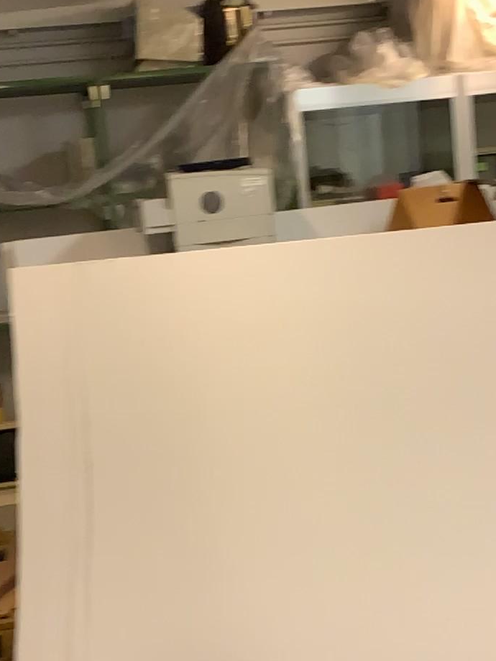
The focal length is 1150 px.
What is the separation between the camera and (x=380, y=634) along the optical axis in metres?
3.32

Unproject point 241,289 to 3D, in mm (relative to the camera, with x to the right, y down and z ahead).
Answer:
(-21, -126, 3496)

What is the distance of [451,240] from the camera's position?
3.28 metres

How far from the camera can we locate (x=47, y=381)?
3.69 metres

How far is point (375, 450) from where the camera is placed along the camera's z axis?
132 inches

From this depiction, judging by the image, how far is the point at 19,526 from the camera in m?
3.65

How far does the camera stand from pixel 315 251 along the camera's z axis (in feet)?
11.2

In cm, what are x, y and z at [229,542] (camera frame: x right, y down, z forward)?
(-5, 65, 349)

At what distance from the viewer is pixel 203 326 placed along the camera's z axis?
3545 mm

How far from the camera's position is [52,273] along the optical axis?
146 inches

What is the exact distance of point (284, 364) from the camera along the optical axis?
3460 millimetres
